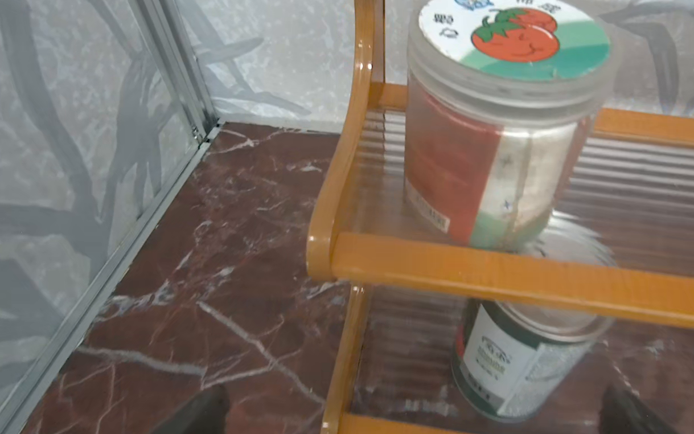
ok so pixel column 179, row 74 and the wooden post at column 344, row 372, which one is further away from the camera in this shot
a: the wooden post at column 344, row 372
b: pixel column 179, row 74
b

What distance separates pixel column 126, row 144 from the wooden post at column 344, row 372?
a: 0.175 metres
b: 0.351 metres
b

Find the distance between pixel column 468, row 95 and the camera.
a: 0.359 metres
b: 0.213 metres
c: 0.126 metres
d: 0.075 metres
c

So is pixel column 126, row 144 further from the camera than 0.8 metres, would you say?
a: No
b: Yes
a

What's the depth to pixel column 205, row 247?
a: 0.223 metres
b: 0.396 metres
b

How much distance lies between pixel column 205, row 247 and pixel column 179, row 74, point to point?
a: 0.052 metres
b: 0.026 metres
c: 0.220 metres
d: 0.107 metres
c

